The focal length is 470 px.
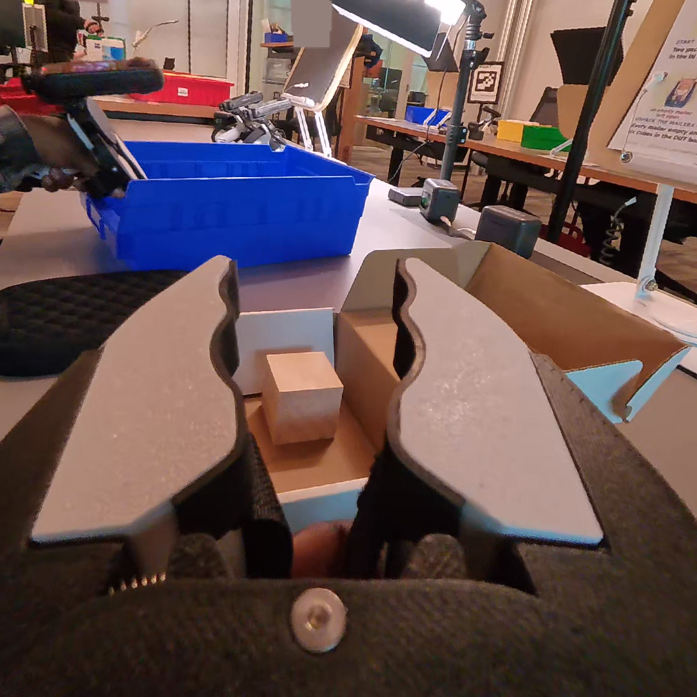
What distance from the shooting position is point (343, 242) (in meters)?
0.575

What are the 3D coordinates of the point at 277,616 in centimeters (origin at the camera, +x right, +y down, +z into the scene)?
(-0.8, 2.8, 5.4)

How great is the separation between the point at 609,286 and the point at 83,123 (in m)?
0.632

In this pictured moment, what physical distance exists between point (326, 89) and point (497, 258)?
3.275 feet

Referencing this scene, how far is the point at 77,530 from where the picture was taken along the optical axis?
0.206 feet

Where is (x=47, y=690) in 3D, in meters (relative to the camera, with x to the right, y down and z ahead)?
(-0.029, 0.032, 0.047)

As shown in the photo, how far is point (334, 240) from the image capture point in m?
0.565

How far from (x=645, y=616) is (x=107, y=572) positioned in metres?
0.063

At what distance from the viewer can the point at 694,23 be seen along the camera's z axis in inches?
18.14

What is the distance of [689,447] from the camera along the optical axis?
1.155 ft

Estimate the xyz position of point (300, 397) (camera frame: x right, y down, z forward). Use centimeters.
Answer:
(-2.9, 2.6, 27.4)

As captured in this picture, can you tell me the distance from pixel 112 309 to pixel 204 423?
328mm

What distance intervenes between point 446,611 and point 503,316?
1.007 ft

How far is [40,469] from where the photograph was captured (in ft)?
0.226

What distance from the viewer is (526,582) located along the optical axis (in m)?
0.063

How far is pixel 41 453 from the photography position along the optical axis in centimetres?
7.1

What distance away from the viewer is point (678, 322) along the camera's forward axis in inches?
20.49
